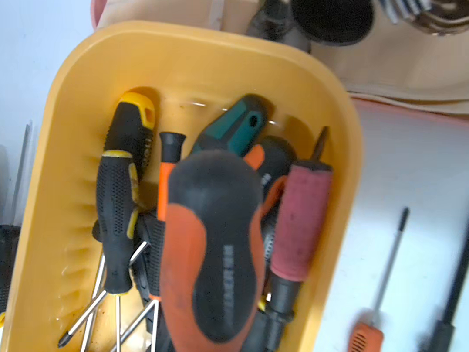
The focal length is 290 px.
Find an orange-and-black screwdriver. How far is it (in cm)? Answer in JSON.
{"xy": [213, 251], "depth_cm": 6.4}
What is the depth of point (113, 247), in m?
0.177
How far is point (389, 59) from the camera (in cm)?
17.9
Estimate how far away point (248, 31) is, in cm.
18.9
